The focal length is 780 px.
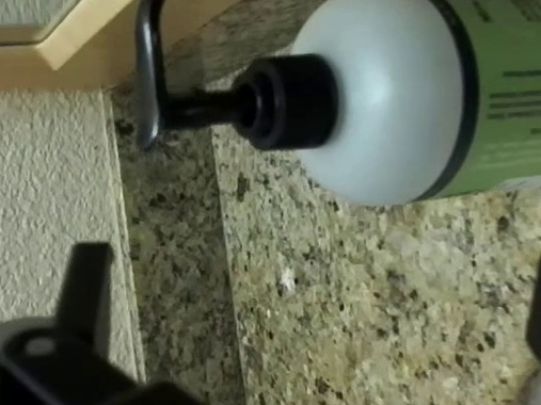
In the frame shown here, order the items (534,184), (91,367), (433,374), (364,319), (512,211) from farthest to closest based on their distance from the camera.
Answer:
(364,319)
(433,374)
(512,211)
(534,184)
(91,367)

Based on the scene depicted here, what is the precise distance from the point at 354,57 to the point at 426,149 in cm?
3.2

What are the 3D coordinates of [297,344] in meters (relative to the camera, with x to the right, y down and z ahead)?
(0.016, 0.092, 0.513)

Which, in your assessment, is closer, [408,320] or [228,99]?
[228,99]

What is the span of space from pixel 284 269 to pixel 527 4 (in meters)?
0.304

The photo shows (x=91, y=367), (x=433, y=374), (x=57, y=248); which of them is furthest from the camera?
(x=57, y=248)

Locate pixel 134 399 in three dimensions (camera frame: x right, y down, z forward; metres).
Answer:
(-0.016, 0.024, 0.094)

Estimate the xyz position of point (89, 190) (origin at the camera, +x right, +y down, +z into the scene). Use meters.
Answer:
(-0.132, -0.009, 0.557)

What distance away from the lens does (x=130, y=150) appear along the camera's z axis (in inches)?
21.89

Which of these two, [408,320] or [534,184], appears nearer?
[534,184]

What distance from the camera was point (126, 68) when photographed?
48.3 cm

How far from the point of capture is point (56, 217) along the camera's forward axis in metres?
0.545

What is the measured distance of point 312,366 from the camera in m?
0.501

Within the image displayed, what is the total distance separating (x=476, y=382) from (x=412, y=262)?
64mm

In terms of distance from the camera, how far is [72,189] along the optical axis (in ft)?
1.810

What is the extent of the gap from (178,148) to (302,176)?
12.8 centimetres

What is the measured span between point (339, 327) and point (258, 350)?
10.8 cm

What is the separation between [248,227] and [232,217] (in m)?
0.024

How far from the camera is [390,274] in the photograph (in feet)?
1.390

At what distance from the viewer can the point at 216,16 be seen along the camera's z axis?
380 mm

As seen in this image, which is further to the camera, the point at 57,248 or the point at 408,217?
the point at 57,248

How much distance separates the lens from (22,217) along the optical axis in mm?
535

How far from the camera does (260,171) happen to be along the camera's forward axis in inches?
20.59
